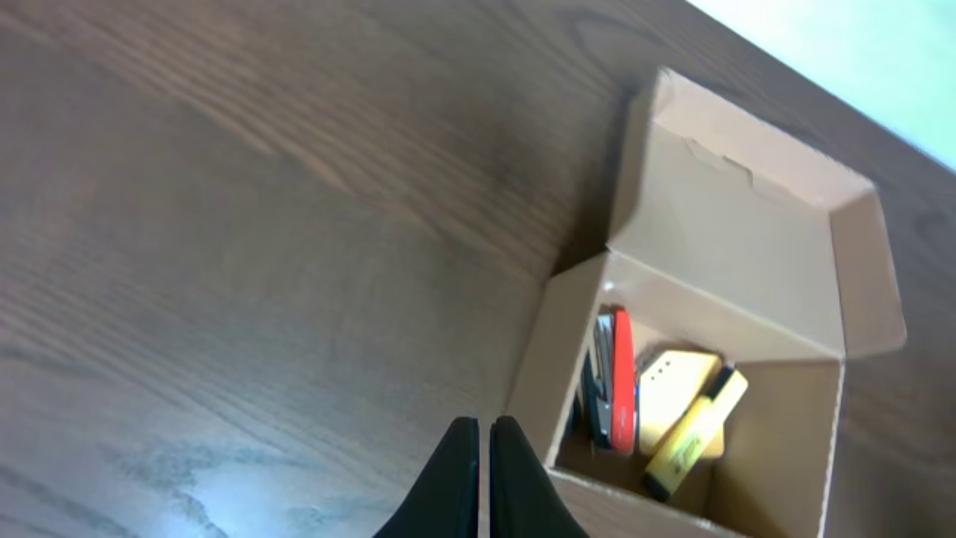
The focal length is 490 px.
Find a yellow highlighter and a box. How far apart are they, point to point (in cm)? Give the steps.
Yellow highlighter: at (698, 426), depth ≈ 36.4 cm
Box: at (744, 263), depth ≈ 33.5 cm
Offset across the image ≈ 12.4 cm
Depth offset = 36.4 − 33.5 = 2.9 cm
Straight-line distance = √(offset across the image² + depth offset²) = √(12.4² + 2.9²) = 12.7 cm
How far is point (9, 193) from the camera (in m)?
0.306
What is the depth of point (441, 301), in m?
0.366
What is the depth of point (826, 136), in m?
0.510
